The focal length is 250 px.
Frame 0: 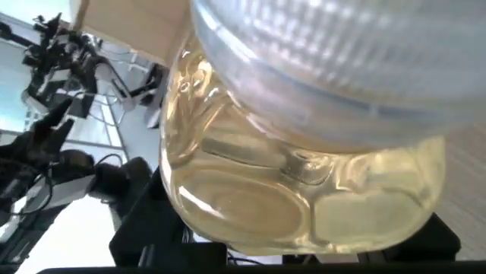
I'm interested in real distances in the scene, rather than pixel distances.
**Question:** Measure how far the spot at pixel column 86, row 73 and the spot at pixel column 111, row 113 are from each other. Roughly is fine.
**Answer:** about 6 feet

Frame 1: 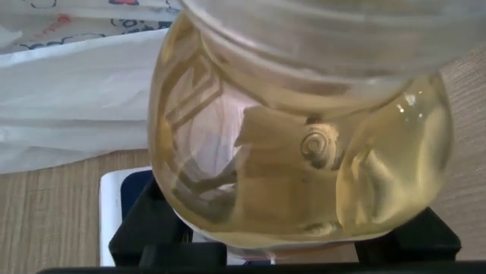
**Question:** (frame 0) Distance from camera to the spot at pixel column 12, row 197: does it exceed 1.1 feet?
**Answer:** yes

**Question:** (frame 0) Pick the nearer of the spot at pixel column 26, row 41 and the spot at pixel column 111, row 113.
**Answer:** the spot at pixel column 26, row 41

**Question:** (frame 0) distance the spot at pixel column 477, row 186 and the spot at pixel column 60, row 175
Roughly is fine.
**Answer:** about 2 feet

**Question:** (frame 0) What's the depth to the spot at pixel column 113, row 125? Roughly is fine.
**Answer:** about 10 feet

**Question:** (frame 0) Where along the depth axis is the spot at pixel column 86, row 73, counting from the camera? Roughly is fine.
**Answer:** about 5 feet

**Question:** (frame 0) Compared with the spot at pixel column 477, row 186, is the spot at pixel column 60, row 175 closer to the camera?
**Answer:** no

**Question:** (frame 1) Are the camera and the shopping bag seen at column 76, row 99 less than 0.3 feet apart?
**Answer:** no

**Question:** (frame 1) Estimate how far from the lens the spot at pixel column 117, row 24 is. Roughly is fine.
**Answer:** about 1 foot

